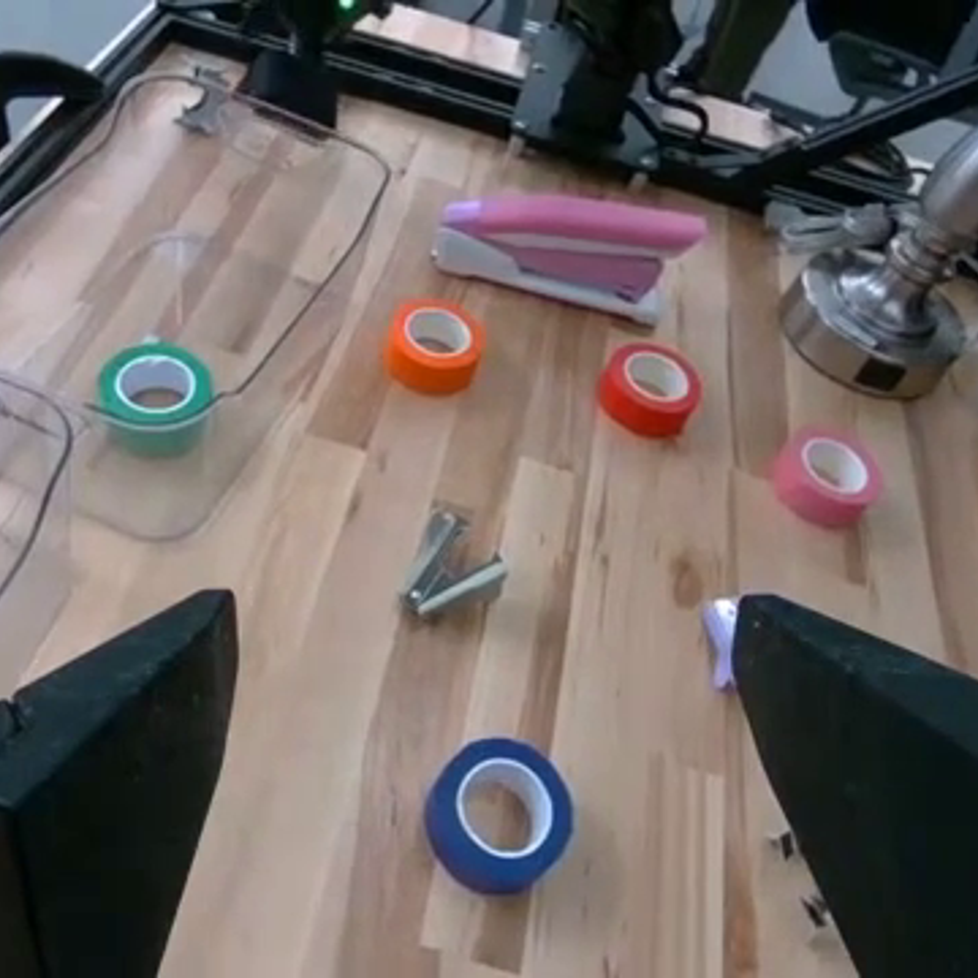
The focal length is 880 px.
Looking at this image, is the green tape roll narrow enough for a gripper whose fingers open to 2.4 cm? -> no
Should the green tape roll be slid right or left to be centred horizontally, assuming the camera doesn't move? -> right
